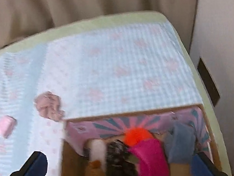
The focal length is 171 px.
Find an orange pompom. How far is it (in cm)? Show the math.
Position in the image: (137, 135)
Edges: (123, 140), (148, 130)
Size in the image = √((148 - 123)² + (140 - 130)²) = 27 px
Actual size ≈ 5.8 cm
Depth = focal length × actual size / size in the image = 171 × 5.8 / 27 = 36.7 cm
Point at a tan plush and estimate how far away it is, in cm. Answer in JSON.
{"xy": [95, 175], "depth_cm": 32.1}
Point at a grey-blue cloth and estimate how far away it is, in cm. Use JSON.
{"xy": [180, 143], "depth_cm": 31.7}
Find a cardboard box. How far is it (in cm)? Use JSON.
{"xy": [73, 171], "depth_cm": 33.0}
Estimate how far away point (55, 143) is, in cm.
42.9
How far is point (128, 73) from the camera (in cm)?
51.3
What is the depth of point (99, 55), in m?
0.577
